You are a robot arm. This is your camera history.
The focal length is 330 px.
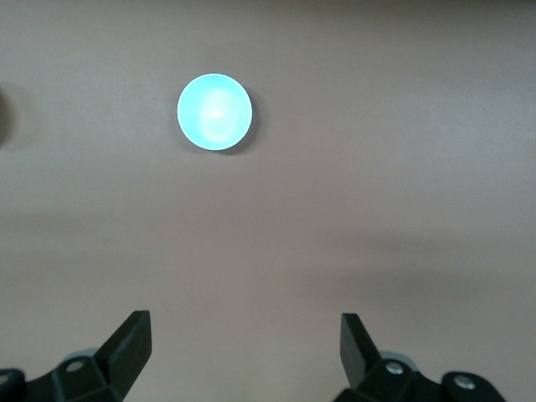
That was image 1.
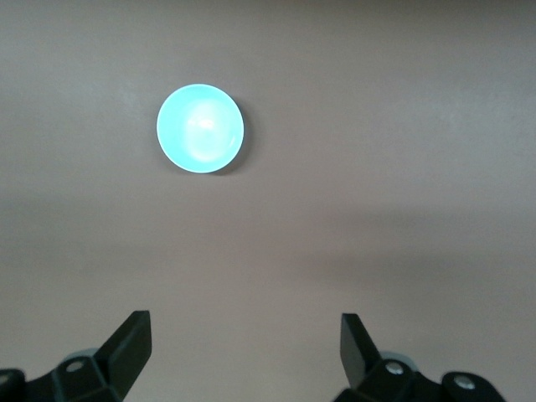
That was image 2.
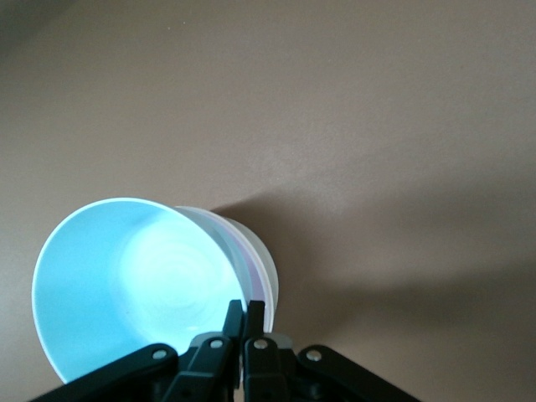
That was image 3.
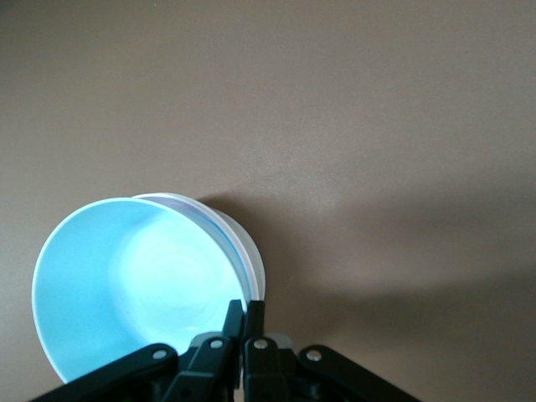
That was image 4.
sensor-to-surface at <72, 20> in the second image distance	465 mm
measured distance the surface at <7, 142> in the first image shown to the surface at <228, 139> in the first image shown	396 mm
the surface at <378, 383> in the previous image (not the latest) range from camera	96 mm
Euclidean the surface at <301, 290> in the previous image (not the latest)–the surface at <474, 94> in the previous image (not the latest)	164 mm
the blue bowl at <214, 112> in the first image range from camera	558 mm
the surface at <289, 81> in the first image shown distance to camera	554 mm
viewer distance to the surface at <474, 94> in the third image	190 mm
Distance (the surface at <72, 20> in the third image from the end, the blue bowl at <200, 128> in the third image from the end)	239 mm
